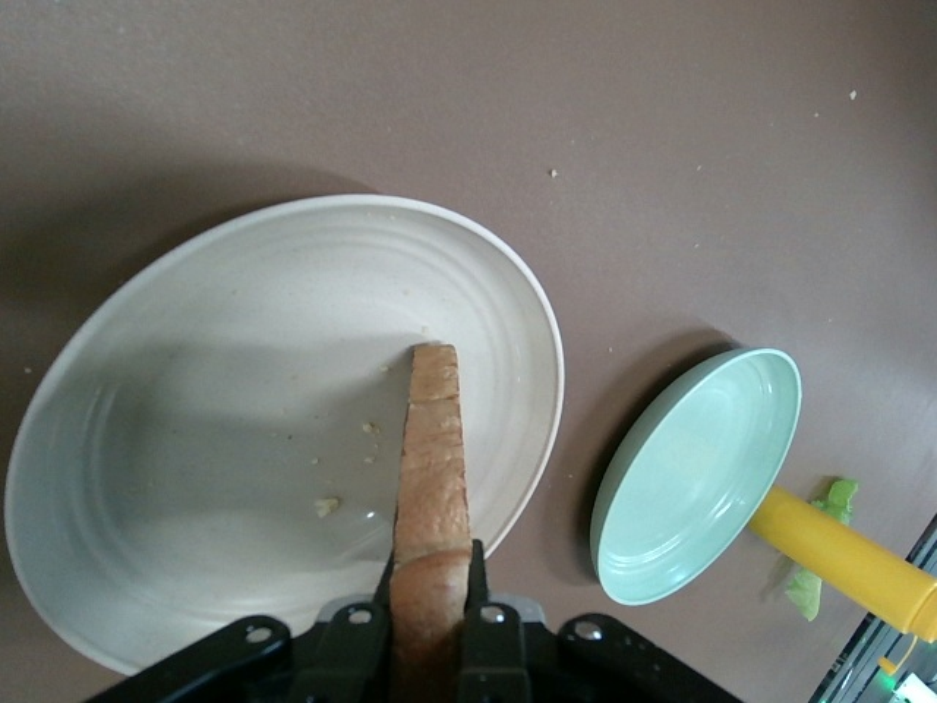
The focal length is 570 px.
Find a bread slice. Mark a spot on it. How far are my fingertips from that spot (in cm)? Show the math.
Where the fingertips would meet: at (437, 573), depth ~ 16.4 cm
Bread slice: at (432, 467), depth ~ 15.5 cm
Forward = object depth - fingertip depth = 15.5 - 16.4 = -0.9 cm
Right of the fingertips ~ -0.1 cm
Down from the fingertips ~ -3.2 cm
Straight-line distance = sqrt(forward**2 + right**2 + down**2) = sqrt((-0.9)**2 + (-0.1)**2 + (-3.2)**2) = 3.3 cm
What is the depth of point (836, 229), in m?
0.40
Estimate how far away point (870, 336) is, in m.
0.52
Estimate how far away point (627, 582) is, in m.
0.40
